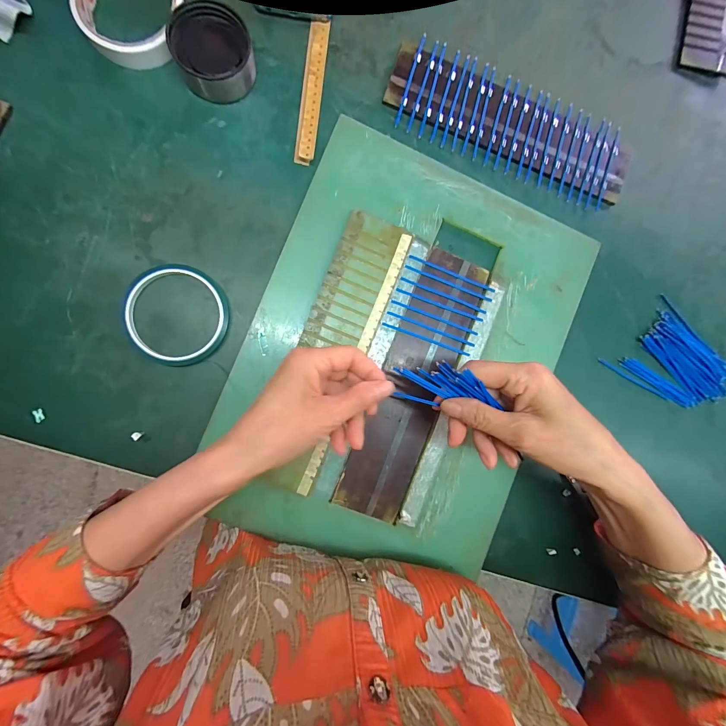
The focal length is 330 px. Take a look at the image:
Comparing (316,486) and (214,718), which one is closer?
(214,718)

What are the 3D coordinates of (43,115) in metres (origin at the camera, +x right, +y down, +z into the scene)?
(-0.278, -0.215, 0.284)

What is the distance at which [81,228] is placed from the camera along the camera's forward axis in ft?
0.947

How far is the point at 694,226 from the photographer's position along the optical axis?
1.192 feet

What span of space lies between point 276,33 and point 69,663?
523mm

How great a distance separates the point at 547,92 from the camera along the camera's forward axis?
1.097 ft

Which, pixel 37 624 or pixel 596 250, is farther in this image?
pixel 596 250

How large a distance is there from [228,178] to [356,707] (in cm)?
40.0

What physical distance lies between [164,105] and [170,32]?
0.171 ft

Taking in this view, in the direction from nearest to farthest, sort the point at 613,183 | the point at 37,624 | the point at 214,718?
the point at 214,718
the point at 37,624
the point at 613,183

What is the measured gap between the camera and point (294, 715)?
16.8 cm

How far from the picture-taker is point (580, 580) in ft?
1.105

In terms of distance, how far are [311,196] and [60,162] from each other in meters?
0.220

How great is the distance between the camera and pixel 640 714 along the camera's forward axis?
226mm

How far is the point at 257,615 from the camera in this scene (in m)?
0.204

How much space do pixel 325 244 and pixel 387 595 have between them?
302 mm

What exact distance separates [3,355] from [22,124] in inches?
7.85

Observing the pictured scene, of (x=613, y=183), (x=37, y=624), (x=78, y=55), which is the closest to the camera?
(x=37, y=624)

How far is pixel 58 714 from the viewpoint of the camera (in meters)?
0.183

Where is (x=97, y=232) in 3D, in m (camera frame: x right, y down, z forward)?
(-0.237, -0.116, 0.292)

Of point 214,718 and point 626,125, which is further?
point 626,125

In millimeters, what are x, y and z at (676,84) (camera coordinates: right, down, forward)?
(343, -305, 358)

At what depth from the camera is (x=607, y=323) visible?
1.152 ft
